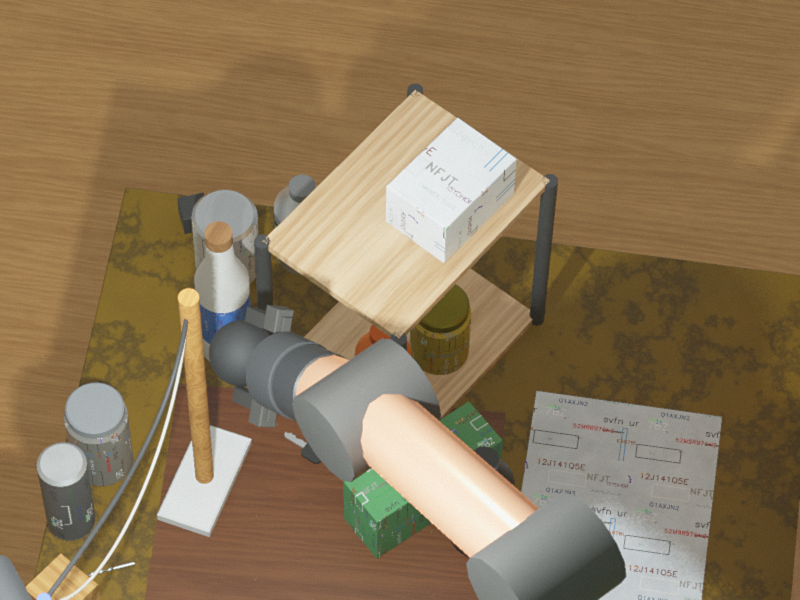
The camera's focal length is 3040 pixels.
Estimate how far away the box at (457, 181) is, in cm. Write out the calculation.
Real size ≈ 13.4 cm
Edge pixels: (405, 234), (495, 144)
Apparent size = sqrt((495 - 405)^2 + (234 - 144)^2) = 127 px
Depth = focal length * real size / apparent size = 3040 * 13.4 / 127 = 320.8 cm
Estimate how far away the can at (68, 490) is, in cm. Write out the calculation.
Real size ≈ 5.2 cm
Edge pixels: (42, 495), (90, 487)
Apparent size = sqrt((90 - 42)^2 + (495 - 487)^2) = 49 px
Depth = focal length * real size / apparent size = 3040 * 5.2 / 49 = 322.6 cm
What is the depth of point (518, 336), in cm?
345.5
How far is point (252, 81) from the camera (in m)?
4.48
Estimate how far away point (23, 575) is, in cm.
405.4
